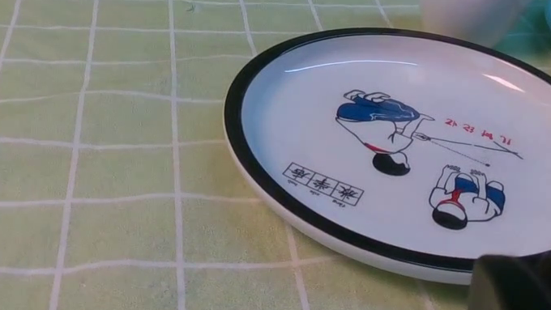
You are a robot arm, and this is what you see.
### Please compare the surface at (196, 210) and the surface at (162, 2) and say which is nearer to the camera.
The closer one is the surface at (196, 210).

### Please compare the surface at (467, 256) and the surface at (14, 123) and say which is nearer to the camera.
The closer one is the surface at (467, 256).

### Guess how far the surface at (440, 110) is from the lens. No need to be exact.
Around 41 centimetres.

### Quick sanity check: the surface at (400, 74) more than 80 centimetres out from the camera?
No

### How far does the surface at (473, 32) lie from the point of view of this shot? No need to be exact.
Close to 46 centimetres.

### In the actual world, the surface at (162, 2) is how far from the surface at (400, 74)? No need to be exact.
18 centimetres or so.

